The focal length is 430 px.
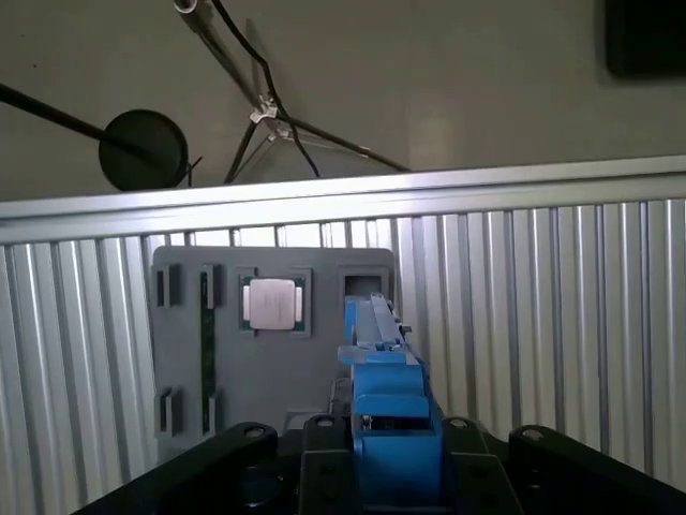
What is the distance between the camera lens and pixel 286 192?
1.204 feet

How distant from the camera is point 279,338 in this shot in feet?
1.19

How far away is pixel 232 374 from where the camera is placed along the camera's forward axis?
36.5 centimetres

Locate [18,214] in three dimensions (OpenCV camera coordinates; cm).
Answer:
(-28.3, -4.3, 36.7)

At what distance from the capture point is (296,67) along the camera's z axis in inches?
45.70

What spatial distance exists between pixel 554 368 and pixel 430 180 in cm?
19.9

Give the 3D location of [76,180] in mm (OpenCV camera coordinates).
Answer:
(-741, -230, 1172)

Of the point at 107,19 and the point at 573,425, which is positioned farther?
the point at 107,19

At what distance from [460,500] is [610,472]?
38 millimetres

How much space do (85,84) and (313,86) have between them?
633 mm

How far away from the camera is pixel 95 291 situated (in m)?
0.37

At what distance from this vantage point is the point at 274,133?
1.11 m

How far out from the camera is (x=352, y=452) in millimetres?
96

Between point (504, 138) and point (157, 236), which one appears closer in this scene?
point (157, 236)

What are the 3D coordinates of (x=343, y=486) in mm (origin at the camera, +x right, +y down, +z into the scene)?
(0, 44, 83)

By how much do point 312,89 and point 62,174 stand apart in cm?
73.5

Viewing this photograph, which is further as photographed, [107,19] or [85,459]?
[107,19]

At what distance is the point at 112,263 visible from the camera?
36.9 cm

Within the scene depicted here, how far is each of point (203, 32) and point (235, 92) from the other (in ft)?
2.44

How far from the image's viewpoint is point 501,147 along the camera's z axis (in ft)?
3.83

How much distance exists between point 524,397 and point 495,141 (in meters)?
0.95
